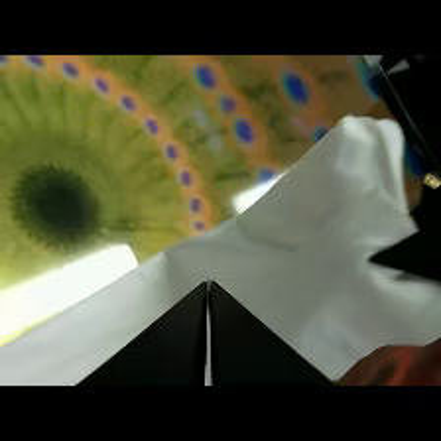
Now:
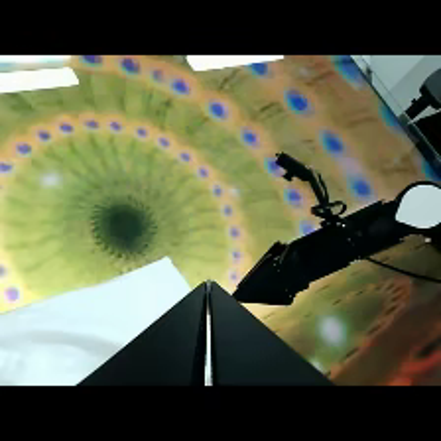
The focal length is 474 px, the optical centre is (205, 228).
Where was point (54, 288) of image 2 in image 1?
out of view
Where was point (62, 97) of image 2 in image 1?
out of view
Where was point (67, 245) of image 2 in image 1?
out of view
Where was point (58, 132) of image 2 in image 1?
out of view
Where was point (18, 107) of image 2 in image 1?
out of view
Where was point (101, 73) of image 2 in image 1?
out of view
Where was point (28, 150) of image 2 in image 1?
out of view
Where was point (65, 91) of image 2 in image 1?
out of view
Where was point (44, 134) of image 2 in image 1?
out of view
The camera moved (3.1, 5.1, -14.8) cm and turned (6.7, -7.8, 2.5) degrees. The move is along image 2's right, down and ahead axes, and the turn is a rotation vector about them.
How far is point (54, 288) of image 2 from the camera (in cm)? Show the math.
Same point in image 1: out of view, so can't triangulate
Depth ≈ 58.8 cm
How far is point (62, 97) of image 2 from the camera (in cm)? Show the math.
Same point in image 1: out of view, so can't triangulate
Depth ≈ 73.3 cm
